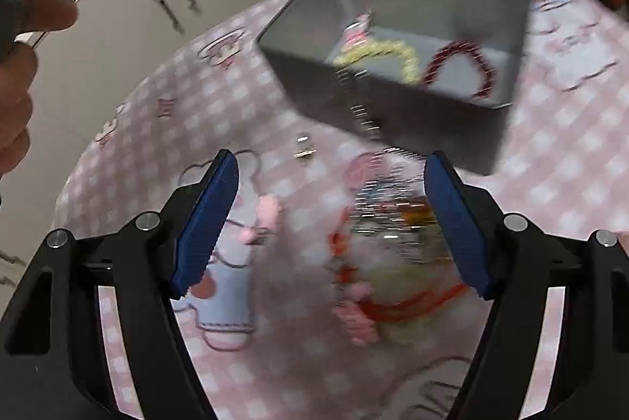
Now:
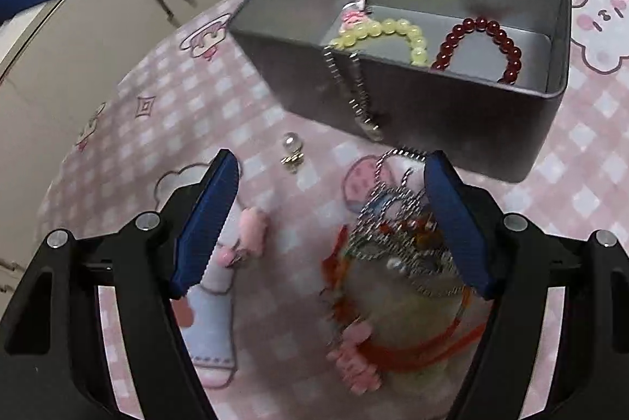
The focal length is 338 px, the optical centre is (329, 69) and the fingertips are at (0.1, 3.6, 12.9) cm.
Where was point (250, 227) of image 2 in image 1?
[267, 210]
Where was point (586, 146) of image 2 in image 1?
[546, 149]
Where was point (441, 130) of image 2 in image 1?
[425, 132]
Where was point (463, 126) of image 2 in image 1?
[442, 129]
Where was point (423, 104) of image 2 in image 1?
[412, 111]
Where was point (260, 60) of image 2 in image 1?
[278, 73]
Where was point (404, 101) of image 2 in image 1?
[398, 108]
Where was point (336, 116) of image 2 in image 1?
[340, 119]
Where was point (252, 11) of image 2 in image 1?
[274, 31]
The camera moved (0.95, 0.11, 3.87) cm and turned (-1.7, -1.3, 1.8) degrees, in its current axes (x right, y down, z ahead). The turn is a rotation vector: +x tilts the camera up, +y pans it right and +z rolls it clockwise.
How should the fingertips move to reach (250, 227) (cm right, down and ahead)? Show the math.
In image 1: (267, 210)
Lens distortion: too large to triangulate
Depth by eye ≈ 14.9 cm
Right of the camera ≈ -3.9 cm
Down from the camera ≈ 7.7 cm
From the fingertips = (right, down, depth) - fingertips = (-3.9, 7.7, 14.9) - (0.1, 3.6, 12.9) = (-4.0, 4.1, 2.0) cm
If I closed now, would that point be between the fingertips? no
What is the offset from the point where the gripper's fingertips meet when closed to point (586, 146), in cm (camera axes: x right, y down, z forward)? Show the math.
In image 1: (546, 149)
Lens distortion: too large to triangulate
Depth by eye ≈ 12.2 cm
Right of the camera ≈ 12.1 cm
Down from the camera ≈ 3.6 cm
From the fingertips = (right, down, depth) - fingertips = (12.1, 3.6, 12.2) - (0.1, 3.6, 12.9) = (12.0, 0.0, -0.7) cm
If I closed now, would that point be between the fingertips? no
